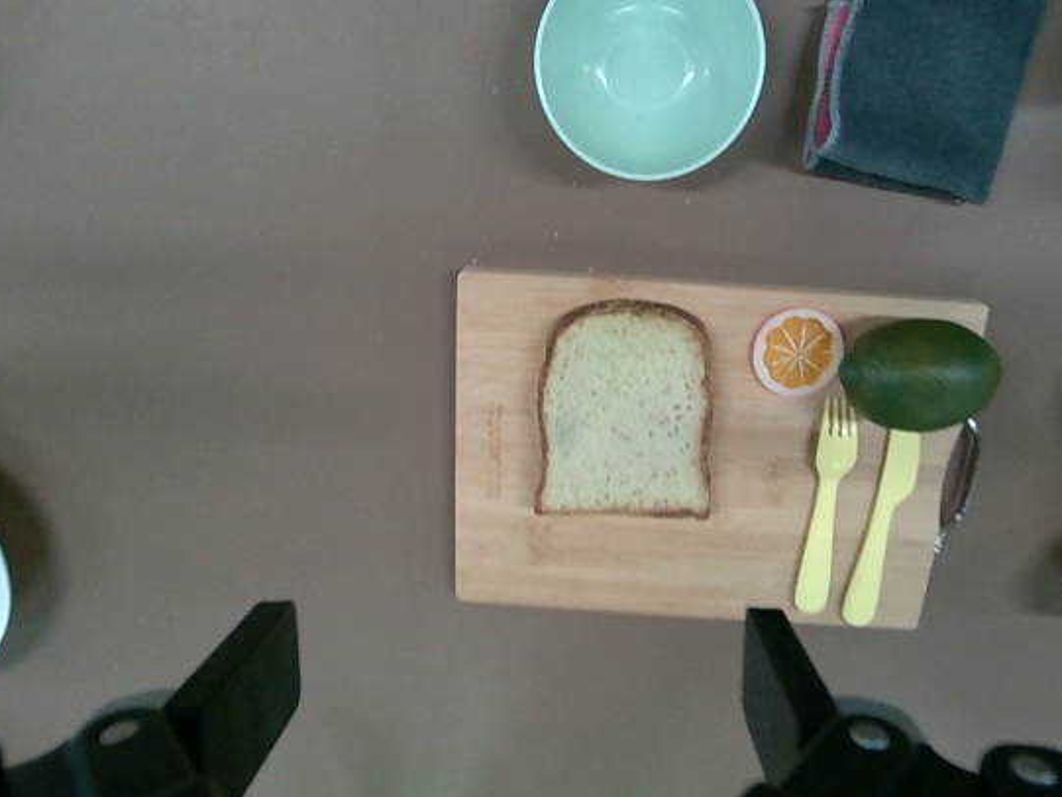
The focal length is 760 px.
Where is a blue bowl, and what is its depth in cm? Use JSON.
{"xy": [648, 50], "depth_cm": 43.6}
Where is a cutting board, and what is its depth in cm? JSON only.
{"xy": [727, 562], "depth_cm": 53.1}
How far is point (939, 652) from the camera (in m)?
0.558
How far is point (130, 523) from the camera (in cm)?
55.1
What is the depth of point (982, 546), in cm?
53.2
